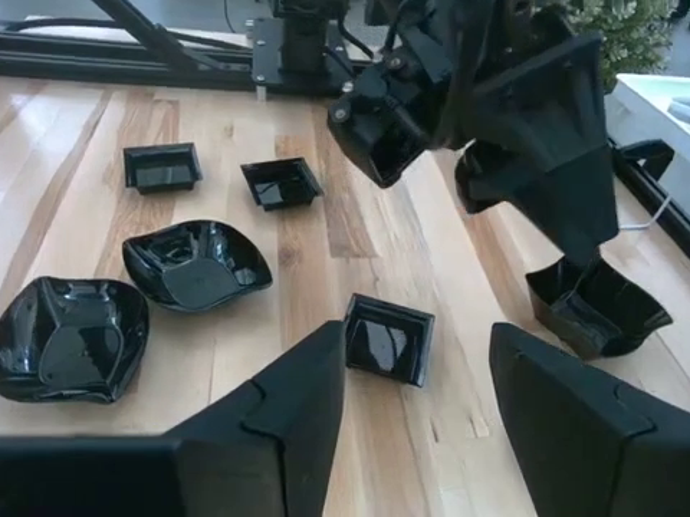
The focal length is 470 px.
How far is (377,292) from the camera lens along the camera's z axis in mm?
370

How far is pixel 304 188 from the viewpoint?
1.440 feet

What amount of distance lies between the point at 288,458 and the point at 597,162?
0.630ft

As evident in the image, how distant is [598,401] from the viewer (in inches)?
2.57

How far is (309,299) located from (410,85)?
0.185m

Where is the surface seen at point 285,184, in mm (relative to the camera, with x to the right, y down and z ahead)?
(-55, -69, 443)

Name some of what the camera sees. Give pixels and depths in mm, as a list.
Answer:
- small square plate (388, 342): 328 mm

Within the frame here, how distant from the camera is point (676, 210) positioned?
0.472 metres

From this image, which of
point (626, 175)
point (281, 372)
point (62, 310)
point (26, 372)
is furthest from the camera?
point (626, 175)

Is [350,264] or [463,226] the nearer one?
[350,264]

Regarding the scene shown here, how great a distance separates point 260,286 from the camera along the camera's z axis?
0.335 metres

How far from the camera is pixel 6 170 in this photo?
0.422 m

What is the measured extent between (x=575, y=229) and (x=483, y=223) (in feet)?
0.786

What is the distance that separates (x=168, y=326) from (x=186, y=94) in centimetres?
33.4

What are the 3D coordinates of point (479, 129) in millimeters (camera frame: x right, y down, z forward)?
(61, -58, 207)

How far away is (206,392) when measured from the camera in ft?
0.972

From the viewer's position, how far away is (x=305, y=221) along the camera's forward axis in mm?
419

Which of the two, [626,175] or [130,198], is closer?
[130,198]
